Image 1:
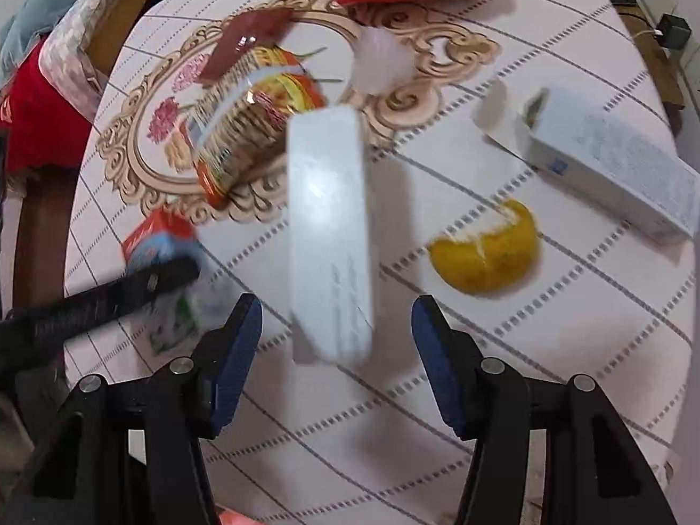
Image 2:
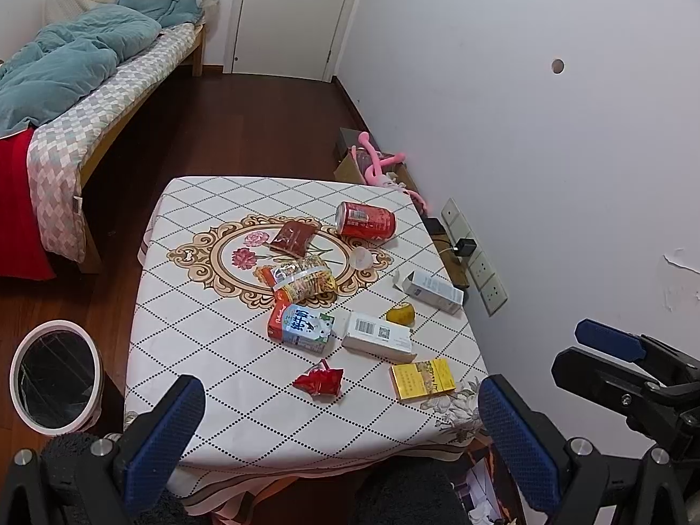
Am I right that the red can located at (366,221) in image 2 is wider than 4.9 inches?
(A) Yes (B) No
B
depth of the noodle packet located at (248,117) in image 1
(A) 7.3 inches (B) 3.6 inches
A
